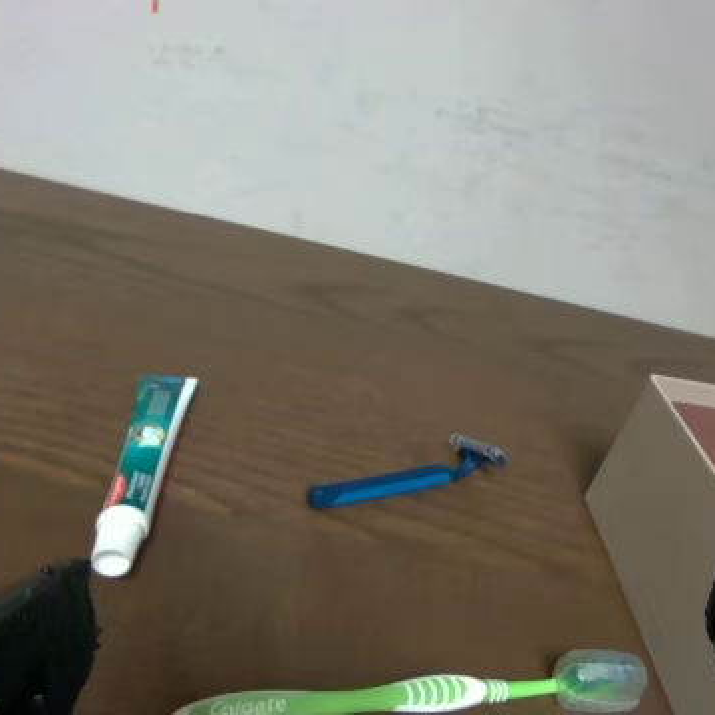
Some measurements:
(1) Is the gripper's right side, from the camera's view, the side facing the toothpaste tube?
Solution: No.
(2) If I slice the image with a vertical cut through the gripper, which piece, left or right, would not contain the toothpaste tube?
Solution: Right.
